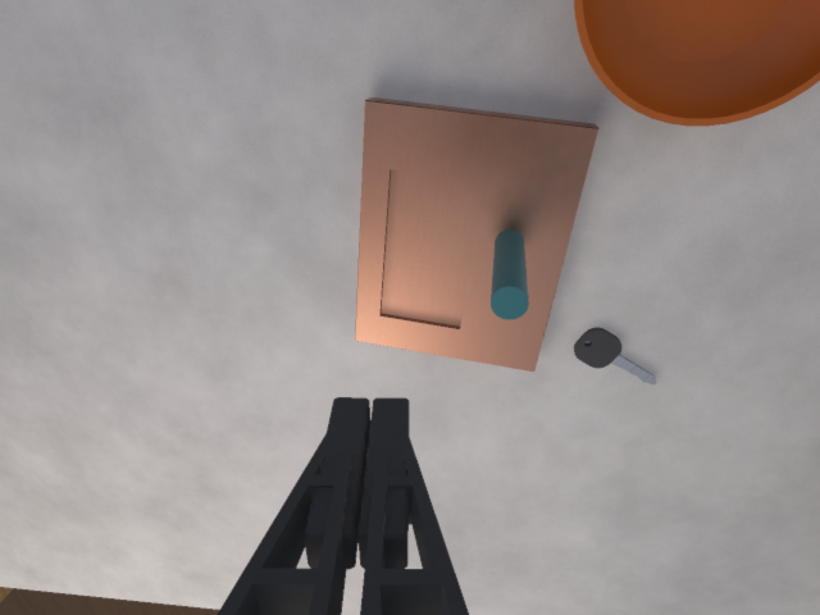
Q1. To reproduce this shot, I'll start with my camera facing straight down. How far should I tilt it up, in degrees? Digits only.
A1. 30

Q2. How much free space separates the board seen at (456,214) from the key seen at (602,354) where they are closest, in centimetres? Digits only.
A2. 2.0

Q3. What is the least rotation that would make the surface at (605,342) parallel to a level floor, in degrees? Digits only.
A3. 1

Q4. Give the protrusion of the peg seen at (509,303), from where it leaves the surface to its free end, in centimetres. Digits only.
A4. 6.6

